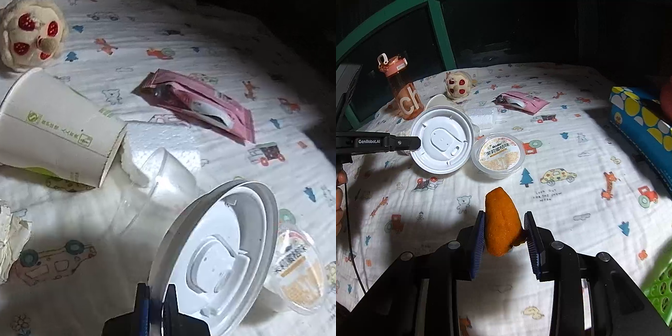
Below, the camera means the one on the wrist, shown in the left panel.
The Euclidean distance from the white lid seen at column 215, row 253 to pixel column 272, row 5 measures 761 mm.
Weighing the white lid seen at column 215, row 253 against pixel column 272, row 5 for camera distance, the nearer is the white lid seen at column 215, row 253.
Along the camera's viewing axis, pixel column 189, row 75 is 381 mm out.
